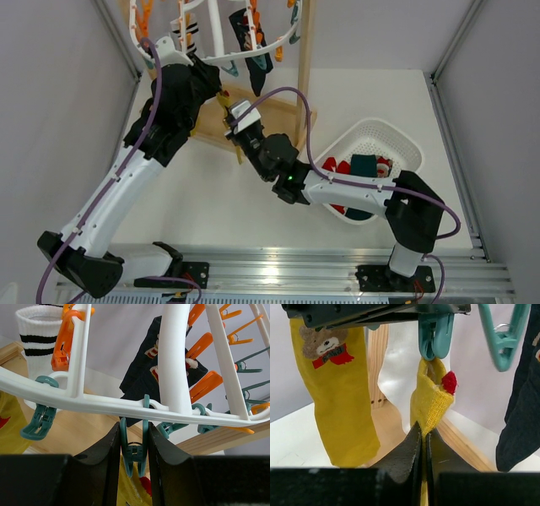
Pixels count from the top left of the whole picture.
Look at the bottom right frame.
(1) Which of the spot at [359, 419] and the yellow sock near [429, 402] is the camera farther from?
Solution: the spot at [359, 419]
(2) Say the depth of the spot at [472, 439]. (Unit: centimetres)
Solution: around 64.1 centimetres
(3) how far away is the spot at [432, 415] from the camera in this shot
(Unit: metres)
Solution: around 0.137 metres
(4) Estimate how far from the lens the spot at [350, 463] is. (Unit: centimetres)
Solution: around 39.5 centimetres
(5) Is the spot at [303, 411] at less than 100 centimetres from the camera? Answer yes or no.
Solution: yes
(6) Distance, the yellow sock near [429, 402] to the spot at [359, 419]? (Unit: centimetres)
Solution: around 23.5 centimetres
